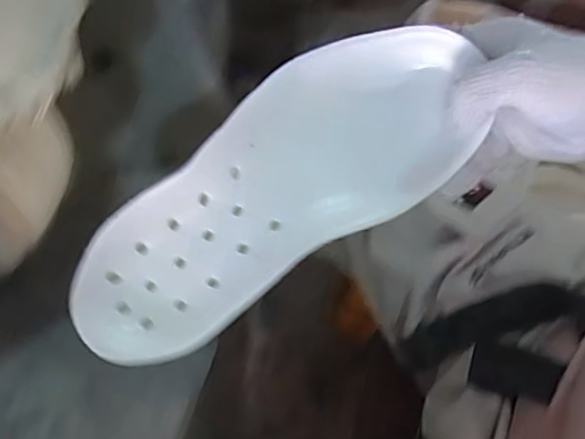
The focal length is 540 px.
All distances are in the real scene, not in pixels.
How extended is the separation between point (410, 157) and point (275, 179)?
0.090 m

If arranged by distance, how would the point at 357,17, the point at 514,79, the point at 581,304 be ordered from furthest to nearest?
the point at 357,17 → the point at 581,304 → the point at 514,79

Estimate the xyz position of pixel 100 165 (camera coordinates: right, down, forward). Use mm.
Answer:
(-282, -79, 787)

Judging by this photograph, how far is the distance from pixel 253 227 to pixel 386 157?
99 mm

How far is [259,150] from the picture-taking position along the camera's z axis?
0.353m

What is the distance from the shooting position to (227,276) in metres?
0.344

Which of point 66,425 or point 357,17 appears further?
point 357,17

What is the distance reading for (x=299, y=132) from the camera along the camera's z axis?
357 mm

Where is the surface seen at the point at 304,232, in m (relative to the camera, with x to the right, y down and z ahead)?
(0.007, 0.008, 0.345)

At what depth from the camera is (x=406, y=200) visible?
350 mm

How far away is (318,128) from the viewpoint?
1.185 ft

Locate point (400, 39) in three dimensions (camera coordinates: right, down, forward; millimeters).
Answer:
(70, -118, 358)

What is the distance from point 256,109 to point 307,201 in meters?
0.068

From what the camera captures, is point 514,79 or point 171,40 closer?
point 514,79

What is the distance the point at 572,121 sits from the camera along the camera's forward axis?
323mm

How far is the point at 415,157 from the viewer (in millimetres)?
359

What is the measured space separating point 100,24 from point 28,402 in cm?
41.3

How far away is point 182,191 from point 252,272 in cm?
6.9

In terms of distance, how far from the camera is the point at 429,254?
49.6 cm

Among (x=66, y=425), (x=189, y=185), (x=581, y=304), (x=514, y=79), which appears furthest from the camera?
(x=66, y=425)

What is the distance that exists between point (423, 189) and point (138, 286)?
0.192 metres

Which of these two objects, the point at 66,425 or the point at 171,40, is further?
the point at 66,425

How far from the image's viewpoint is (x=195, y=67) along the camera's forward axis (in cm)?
55.9
